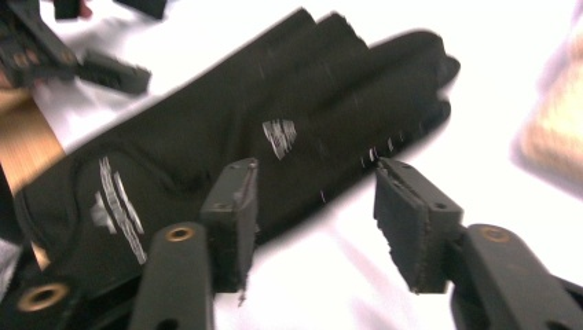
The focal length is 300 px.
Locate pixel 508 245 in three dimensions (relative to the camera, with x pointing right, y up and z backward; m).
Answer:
(0.045, -0.016, -0.061)

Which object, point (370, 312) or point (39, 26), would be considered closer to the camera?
point (370, 312)

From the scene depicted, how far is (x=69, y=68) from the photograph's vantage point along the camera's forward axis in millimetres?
178

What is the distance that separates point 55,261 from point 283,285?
4.92 inches

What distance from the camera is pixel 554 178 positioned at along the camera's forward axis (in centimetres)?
13.5

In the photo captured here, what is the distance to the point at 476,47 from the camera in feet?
0.600

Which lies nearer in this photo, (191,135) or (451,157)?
(451,157)

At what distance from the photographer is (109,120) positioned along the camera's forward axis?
0.697 feet

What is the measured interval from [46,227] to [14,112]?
0.142 m

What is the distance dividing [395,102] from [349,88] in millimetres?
27

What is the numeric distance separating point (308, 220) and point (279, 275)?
0.096 ft

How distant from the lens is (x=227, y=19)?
0.247m

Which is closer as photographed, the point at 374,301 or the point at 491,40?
the point at 374,301

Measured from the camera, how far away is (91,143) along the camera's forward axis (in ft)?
0.641

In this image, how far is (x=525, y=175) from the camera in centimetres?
13.8

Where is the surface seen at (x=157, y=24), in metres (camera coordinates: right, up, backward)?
(-0.117, 0.125, -0.261)

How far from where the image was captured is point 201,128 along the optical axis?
0.613 ft

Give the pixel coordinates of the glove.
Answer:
[227,158]
